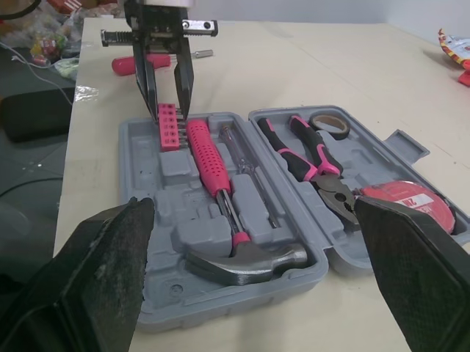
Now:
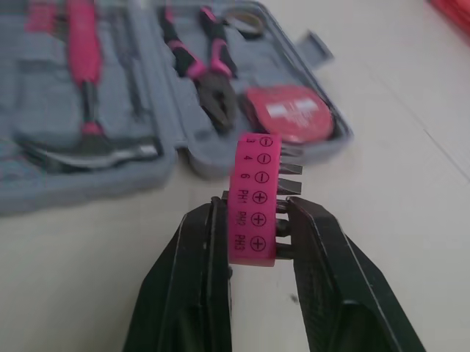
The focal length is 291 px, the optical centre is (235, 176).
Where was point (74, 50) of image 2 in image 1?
[206, 163]
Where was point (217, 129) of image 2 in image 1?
[345, 228]
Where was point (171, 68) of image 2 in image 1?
[289, 173]
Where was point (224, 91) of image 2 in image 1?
[342, 191]
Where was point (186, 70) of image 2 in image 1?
[305, 174]
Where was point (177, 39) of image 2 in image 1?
[283, 145]
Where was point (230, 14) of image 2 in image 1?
[315, 118]
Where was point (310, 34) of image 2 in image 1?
[398, 132]
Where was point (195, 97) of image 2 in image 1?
[319, 198]
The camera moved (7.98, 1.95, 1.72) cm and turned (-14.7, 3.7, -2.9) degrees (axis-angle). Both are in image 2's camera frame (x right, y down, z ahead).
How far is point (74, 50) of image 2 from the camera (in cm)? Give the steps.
Match in image 1: (206, 163)
Lens distortion: small
Without the rotation = (206, 163) rotated by (14.7, -3.7, 2.9) degrees = (188, 83)
Parallax in x = 188 − 74 = 114 px
Pixels from centre = 188 − 235 = -47 px
Depth = (focal length × move right − pixels from centre × move ahead) / parallax = (291 × 7.98 − (-47) × 1.72) / 114 = (2322.18 − (-80.84)) / 114 = 2403.02 / 114 = 21.1 cm
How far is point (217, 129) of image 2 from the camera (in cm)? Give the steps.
Match in image 1: (345, 228)
Lens distortion: small
Without the rotation = (345, 228) rotated by (14.7, -3.7, 2.9) degrees = (322, 157)
Parallax in x = 322 − 217 = 105 px
Pixels from centre = 322 − 235 = 87 px
Depth = (focal length × move right − pixels from centre × move ahead) / parallax = (291 × 7.98 − 87 × 1.72) / 105 = (2322.18 − 149.64) / 105 = 2172.54 / 105 = 20.7 cm
